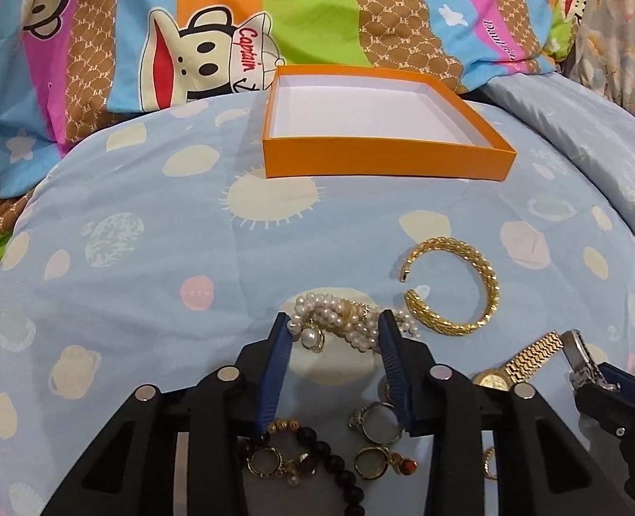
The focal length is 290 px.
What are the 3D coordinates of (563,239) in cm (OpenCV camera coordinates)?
(19.8, -1.3, 17.0)

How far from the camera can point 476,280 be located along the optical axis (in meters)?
0.15

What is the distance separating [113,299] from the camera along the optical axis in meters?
0.13

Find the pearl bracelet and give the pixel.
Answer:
(347, 319)

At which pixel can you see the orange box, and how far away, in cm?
(379, 160), 19.2 cm

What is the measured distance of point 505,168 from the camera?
199 mm

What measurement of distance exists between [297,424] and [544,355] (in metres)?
0.13

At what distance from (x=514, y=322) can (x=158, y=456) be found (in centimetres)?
16.8

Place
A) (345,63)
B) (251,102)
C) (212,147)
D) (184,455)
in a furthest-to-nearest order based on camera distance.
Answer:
(345,63)
(251,102)
(212,147)
(184,455)

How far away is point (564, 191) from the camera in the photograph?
0.693 feet

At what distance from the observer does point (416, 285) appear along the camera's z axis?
144 millimetres

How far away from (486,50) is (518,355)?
0.53 metres

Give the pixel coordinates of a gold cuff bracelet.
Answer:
(454, 286)

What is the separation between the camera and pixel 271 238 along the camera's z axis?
164 mm

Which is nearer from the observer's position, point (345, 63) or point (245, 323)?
point (245, 323)

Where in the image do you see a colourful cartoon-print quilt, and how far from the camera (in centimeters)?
[192, 34], 27.4 centimeters

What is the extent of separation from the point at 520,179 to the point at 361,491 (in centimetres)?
27.3

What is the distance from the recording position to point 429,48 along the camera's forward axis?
34.0 centimetres

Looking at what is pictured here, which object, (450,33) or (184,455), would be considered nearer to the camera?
(184,455)

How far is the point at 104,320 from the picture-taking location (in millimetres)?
126

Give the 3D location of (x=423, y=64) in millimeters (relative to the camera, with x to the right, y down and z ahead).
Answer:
(159, -295, 346)
